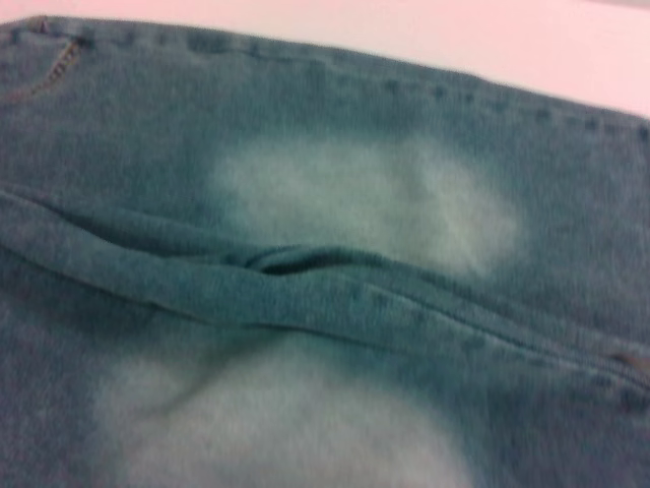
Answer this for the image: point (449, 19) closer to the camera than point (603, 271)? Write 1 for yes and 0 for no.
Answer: 0
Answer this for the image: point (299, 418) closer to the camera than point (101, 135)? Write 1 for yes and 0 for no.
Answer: 1
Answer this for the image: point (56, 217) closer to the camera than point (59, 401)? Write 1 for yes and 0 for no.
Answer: 0
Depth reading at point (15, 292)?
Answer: The camera is 311 mm from point (15, 292).
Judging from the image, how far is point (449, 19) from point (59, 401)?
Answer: ~334 mm
